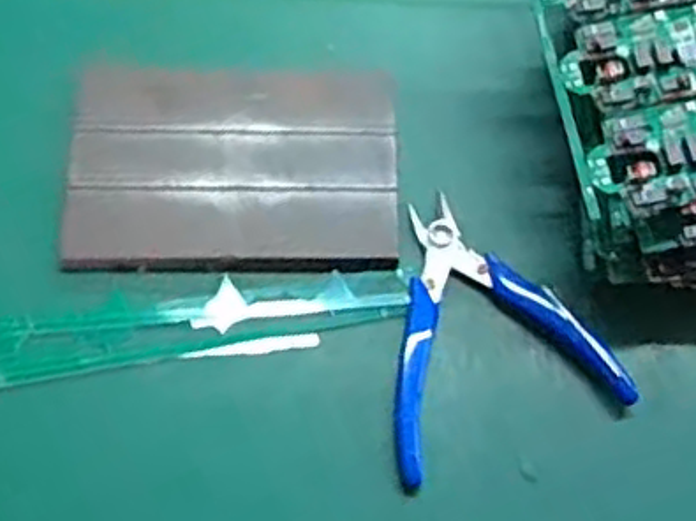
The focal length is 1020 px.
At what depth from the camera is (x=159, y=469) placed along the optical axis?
431 millimetres

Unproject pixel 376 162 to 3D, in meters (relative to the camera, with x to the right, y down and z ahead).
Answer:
(0.014, -0.046, 0.478)

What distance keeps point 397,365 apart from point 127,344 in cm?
11.7

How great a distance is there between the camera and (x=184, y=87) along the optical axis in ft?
1.61

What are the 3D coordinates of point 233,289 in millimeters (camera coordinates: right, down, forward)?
(-50, 13, 460)

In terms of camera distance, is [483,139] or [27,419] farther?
[483,139]

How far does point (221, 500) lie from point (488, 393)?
121 mm

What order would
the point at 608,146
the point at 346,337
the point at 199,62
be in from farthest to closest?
the point at 199,62, the point at 346,337, the point at 608,146

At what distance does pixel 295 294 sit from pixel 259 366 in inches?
1.44

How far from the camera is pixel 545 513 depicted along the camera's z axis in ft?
1.37

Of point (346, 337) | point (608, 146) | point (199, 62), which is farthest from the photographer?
point (199, 62)

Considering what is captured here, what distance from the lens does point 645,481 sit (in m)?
0.44

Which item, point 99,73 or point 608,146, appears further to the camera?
point 99,73

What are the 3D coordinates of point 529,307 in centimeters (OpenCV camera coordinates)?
(8.2, 2.1, 45.1)

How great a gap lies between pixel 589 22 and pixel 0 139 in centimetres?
27.5

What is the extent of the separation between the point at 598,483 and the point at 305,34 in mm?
262

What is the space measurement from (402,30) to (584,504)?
251 millimetres

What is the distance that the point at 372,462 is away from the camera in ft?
1.41

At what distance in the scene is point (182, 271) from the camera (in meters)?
0.46

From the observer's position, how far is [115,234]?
1.526 feet

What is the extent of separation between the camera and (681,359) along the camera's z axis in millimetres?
461

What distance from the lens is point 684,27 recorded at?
43.0cm
